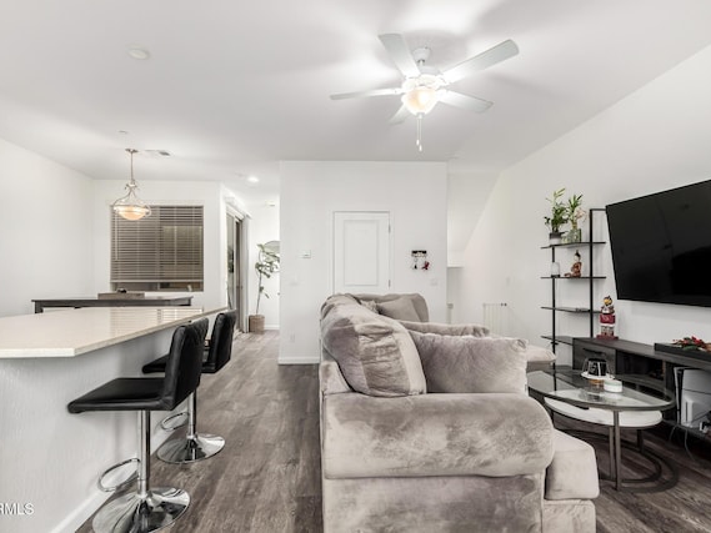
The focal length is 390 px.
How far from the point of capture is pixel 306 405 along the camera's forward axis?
11.4 ft

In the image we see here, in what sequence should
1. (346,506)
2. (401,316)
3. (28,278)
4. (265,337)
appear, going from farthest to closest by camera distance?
1. (265,337)
2. (28,278)
3. (401,316)
4. (346,506)

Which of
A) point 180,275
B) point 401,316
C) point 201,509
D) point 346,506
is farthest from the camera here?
point 180,275

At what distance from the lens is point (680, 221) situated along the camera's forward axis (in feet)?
9.38

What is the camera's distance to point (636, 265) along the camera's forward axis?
3.30 meters

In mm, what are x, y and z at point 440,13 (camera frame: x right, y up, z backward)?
(501, 1504, -2328)

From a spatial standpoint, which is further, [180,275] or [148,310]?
[180,275]

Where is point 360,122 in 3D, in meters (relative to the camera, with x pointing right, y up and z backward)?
(0.05, 1.45, -3.93)

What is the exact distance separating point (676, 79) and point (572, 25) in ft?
4.07

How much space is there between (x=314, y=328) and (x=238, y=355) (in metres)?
1.34

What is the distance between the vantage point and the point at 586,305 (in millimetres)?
4176

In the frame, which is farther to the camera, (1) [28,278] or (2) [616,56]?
(1) [28,278]

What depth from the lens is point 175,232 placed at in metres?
6.19

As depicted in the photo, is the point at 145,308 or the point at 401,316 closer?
the point at 145,308

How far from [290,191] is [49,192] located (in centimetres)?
320

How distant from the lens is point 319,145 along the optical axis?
4619 millimetres

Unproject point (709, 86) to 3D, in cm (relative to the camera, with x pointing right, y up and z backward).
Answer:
(247, 126, -280)

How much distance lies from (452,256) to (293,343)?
13.2ft

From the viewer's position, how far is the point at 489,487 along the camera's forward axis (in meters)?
1.52

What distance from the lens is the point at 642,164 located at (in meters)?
3.38

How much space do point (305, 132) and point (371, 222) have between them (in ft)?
5.23

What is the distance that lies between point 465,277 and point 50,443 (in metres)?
6.82

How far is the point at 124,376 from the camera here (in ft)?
7.31
